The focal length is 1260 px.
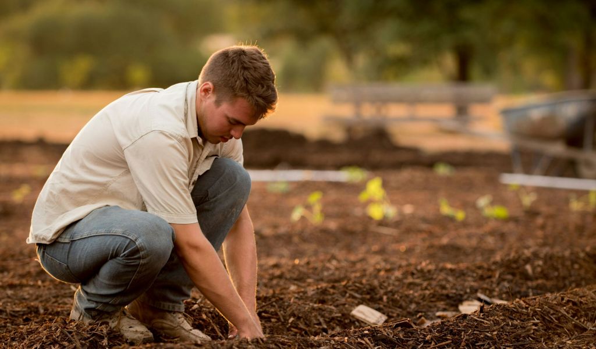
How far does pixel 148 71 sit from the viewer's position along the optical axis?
70312 millimetres

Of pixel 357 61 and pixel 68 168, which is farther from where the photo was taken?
pixel 357 61

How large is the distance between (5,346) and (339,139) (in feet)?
89.0

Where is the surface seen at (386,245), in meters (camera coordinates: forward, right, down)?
(9.28, 0.65, 0.52)

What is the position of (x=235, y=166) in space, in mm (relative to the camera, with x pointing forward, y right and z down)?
(5504, -273, -34)

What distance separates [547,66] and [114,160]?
1422 inches

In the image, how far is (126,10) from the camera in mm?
69187

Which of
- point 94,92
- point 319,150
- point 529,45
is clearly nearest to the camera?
point 319,150

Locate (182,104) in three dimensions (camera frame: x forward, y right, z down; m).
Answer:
(4.66, -0.43, -0.26)

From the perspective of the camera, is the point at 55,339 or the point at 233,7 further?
the point at 233,7

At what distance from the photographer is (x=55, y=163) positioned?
18.7 meters

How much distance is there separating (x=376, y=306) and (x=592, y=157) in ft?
33.1

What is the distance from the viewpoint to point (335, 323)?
19.4 ft

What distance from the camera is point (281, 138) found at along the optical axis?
24.2m

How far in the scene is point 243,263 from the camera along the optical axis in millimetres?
5453

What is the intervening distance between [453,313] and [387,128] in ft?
94.3

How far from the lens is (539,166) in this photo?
18547mm

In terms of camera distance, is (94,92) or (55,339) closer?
(55,339)

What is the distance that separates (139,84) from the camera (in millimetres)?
71625

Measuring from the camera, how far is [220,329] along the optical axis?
5.75 m

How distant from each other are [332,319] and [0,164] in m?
12.9

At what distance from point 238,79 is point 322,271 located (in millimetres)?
2980

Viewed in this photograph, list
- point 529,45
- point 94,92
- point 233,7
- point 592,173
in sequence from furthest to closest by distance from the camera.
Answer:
point 94,92, point 233,7, point 529,45, point 592,173
